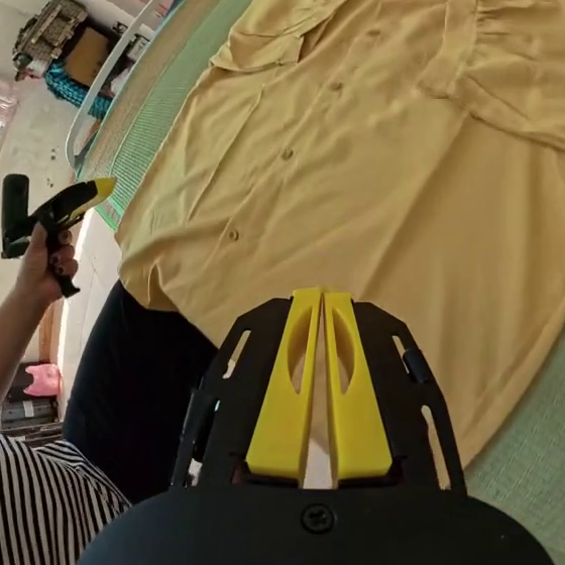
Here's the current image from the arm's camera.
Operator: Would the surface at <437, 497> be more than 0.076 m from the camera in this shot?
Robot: nope
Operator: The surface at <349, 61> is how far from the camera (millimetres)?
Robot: ~248 mm
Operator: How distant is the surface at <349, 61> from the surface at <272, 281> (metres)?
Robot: ~0.251 m
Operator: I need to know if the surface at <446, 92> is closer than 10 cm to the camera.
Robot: nope
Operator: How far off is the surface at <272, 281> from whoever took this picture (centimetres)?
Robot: ~26.0 cm
